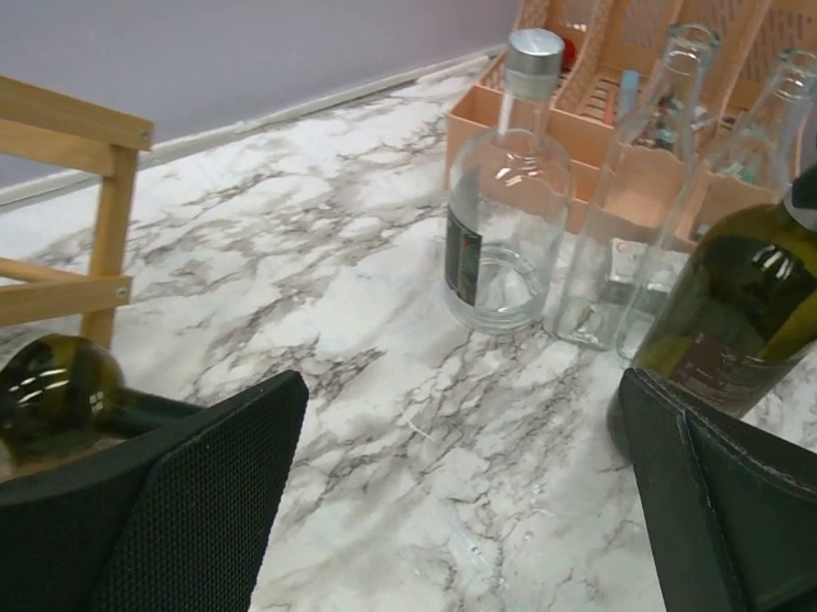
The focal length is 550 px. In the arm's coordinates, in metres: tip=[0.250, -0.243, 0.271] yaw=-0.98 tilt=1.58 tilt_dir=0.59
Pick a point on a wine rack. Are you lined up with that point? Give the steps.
Wine rack: pixel (8, 117)
Going straight down, the gripper lands at: (433, 607)
Offset right in the picture ≈ -0.219 m
Offset up in the picture ≈ 0.163 m
Picture right, in the arm's axes = (cos(yaw), sin(yaw)) = (cos(-0.98), sin(-0.98)) = (0.557, -0.830)
Picture up, in the arm's axes = (-sin(yaw), cos(yaw)) = (0.830, 0.557)
Move = offset right · picture right + offset up · picture up = -0.219 · (0.557, -0.830) + 0.163 · (0.830, 0.557) = (0.013, 0.273) m
Goal = tip + move = (0.250, -0.243) + (0.013, 0.273) = (0.263, 0.030) m
Length of the move = √(0.013² + 0.273²) = 0.273 m
Lined up (within 0.02 m)? 0.273 ≥ 0.02, so no
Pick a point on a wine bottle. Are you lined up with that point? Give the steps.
Wine bottle: pixel (760, 296)
Going straight down, the gripper lands at: (433, 607)
Offset right in the picture ≈ 0.146 m
Offset up in the picture ≈ 0.094 m
Picture right, in the arm's axes = (cos(yaw), sin(yaw)) = (cos(-0.98), sin(-0.98)) = (0.557, -0.830)
Picture up, in the arm's axes = (-sin(yaw), cos(yaw)) = (0.830, 0.557)
Move = offset right · picture right + offset up · picture up = 0.146 · (0.557, -0.830) + 0.094 · (0.830, 0.557) = (0.159, -0.069) m
Goal = tip + move = (0.250, -0.243) + (0.159, -0.069) = (0.409, -0.312) m
Length of the move = √(0.159² + (-0.069)²) = 0.173 m
Lined up (within 0.02 m)? 0.173 ≥ 0.02, so no
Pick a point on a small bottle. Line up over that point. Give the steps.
Small bottle: pixel (748, 156)
Going straight down, the gripper lands at: (433, 607)
Offset right in the picture ≈ 0.166 m
Offset up in the picture ≈ 0.191 m
Picture right, in the arm's axes = (cos(yaw), sin(yaw)) = (cos(-0.98), sin(-0.98)) = (0.557, -0.830)
Picture up, in the arm's axes = (-sin(yaw), cos(yaw)) = (0.830, 0.557)
Move = offset right · picture right + offset up · picture up = 0.166 · (0.557, -0.830) + 0.191 · (0.830, 0.557) = (0.251, -0.031) m
Goal = tip + move = (0.250, -0.243) + (0.251, -0.031) = (0.501, -0.274) m
Length of the move = √(0.251² + (-0.031)²) = 0.253 m
Lined up to begin with (within 0.02 m)? 0.253 ≥ 0.02, so no
